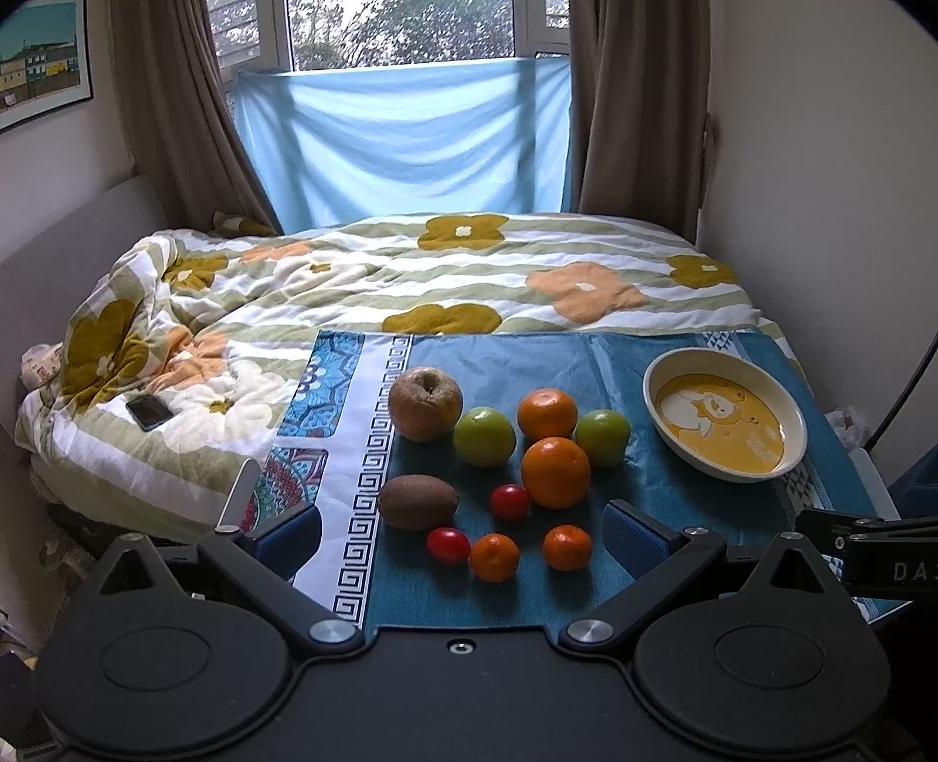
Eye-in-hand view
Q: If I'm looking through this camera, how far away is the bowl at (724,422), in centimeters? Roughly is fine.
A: 43 centimeters
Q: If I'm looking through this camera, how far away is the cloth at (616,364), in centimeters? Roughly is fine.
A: 51 centimeters
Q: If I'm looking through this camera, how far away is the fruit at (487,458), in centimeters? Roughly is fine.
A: 39 centimeters
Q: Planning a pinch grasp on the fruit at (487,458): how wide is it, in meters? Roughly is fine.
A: 0.06 meters
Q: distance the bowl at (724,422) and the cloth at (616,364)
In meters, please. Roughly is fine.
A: 0.15 meters
